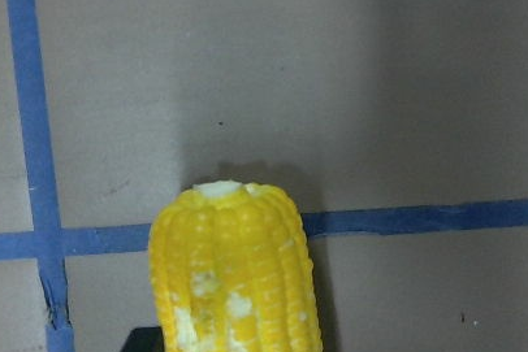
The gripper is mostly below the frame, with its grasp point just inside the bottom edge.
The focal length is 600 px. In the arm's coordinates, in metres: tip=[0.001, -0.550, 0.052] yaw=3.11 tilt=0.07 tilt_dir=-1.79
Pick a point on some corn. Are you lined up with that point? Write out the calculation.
Corn: at (232, 264)
Spot straight below the gripper: (330, 272)
Gap right in the image ~ -0.031 m
Gap up in the image ~ 0.017 m
Image right, in the arm's axes = (cos(yaw), sin(yaw)) = (cos(3.11), sin(3.11)) = (-1.000, 0.032)
Image up, in the arm's axes = (-sin(yaw), cos(yaw)) = (-0.032, -1.000)
Move = gap right * image right + gap up * image up = -0.031 * (-1.000, 0.032) + 0.017 * (-0.032, -1.000) = (0.030, -0.018) m
New position = tip + move = (0.001, -0.550) + (0.030, -0.018) = (0.031, -0.568) m
Distance to move = sqrt(0.030**2 + (-0.018)**2) = 0.035 m
Lined up (within 0.02 m)? 0.035 >= 0.02, so no
